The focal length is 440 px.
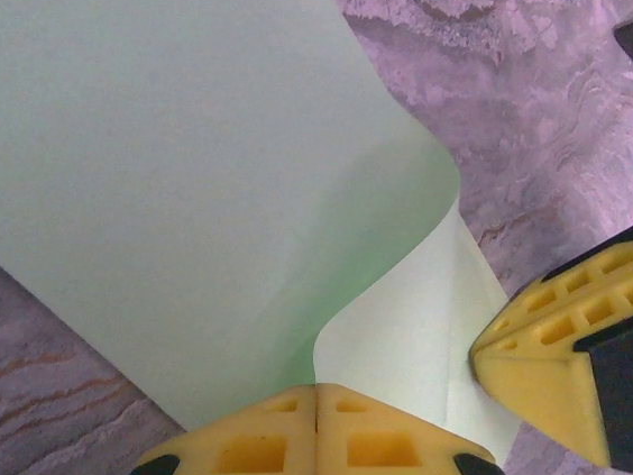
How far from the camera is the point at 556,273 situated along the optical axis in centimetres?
14.8

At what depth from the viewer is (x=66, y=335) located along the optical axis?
0.080 m

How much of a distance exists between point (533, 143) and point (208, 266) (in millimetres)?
133

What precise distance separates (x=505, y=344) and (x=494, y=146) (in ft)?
0.218

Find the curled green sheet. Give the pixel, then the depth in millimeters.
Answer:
(167, 176), 91 millimeters

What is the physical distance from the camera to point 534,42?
16.7 cm

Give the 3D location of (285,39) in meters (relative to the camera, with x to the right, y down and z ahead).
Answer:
(-0.008, -0.048, 0.107)

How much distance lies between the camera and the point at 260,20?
104 millimetres

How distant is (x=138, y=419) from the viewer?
0.286ft

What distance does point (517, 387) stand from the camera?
12.8 cm

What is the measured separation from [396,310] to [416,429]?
5.7cm

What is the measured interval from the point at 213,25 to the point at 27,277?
0.065 metres

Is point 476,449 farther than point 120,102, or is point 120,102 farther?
point 120,102

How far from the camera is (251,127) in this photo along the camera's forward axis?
102mm

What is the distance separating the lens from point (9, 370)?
7.5 centimetres

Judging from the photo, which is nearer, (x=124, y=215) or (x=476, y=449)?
(x=476, y=449)

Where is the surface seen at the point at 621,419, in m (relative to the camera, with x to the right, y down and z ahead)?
(0.076, 0.045, 0.109)

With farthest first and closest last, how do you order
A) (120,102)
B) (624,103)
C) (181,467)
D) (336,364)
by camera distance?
1. (624,103)
2. (336,364)
3. (120,102)
4. (181,467)
